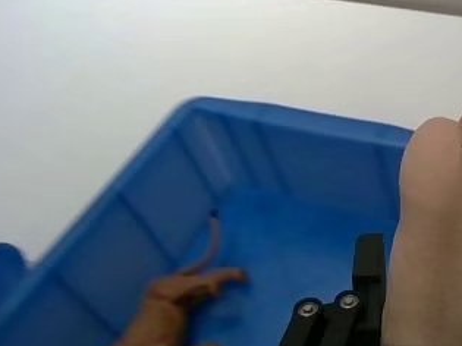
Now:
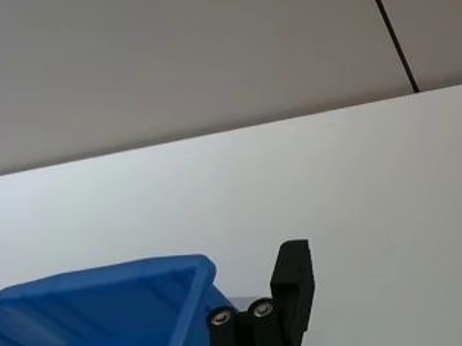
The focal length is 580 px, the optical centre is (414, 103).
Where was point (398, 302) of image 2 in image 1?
out of view
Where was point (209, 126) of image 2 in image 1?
[416, 2]
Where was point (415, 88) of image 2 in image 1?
out of view
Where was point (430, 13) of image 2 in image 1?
out of view
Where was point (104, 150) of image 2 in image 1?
out of view
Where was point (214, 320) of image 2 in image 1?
on the gripper
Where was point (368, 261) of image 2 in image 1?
out of view
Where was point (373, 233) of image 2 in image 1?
out of view
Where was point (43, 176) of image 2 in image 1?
out of view
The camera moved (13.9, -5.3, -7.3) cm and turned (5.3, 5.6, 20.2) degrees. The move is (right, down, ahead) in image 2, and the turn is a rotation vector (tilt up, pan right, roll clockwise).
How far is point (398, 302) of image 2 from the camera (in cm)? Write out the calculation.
Match in image 1: out of view, so can't triangulate
Depth by eye ≈ 37.9 cm
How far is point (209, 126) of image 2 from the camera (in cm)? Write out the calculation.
Match in image 1: (416, 2)
Lens distortion: small
Without the rotation = (416, 2) rotated by (-5.3, -5.6, -20.2) degrees = (335, 70)
Parallax in x = 335 − 209 = 126 px
Pixels from centre = 335 − 414 = -79 px
Depth = (focal length × move right − pixels from centre × move ahead) / parallax = (580 × 13.9 − (-79) × (-7.3)) / 126 = (8062 − 576.7) / 126 = 7485.3 / 126 = 59.4 cm
